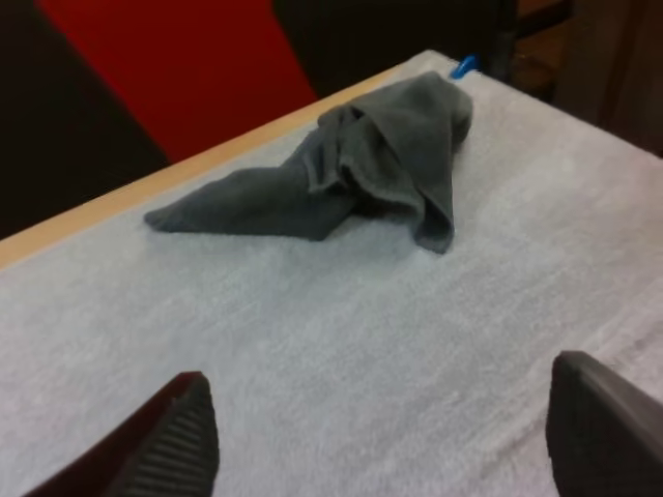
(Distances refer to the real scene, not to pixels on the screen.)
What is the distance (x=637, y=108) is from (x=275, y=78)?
64.2cm

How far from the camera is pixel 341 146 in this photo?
63.0 centimetres

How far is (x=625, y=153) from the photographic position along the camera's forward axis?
2.254ft

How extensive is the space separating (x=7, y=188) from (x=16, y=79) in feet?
0.503

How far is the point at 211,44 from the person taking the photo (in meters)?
0.958

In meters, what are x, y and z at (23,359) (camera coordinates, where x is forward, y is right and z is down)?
(0.517, -0.261, 0.081)

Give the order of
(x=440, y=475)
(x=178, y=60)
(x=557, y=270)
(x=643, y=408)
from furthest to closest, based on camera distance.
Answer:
(x=178, y=60)
(x=557, y=270)
(x=440, y=475)
(x=643, y=408)

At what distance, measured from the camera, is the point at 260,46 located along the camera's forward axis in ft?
3.319

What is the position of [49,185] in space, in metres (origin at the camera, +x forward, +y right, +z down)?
(0.909, -0.422, -0.106)

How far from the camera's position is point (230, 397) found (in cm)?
48.2

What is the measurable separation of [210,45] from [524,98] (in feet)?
1.564

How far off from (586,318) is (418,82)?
332mm

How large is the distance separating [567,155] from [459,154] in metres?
0.115

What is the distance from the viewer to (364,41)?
44.74 inches

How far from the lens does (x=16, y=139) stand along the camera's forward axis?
0.846 metres

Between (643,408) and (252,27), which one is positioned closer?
(643,408)

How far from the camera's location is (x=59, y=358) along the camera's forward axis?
20.31 inches

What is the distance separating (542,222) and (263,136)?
1.071ft

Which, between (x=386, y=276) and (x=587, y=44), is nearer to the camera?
(x=386, y=276)

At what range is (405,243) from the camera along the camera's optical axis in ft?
1.958

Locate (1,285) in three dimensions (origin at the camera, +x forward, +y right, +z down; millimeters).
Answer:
(578, -312, 23)

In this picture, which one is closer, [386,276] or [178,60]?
[386,276]

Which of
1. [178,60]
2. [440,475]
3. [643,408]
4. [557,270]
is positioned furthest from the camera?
[178,60]
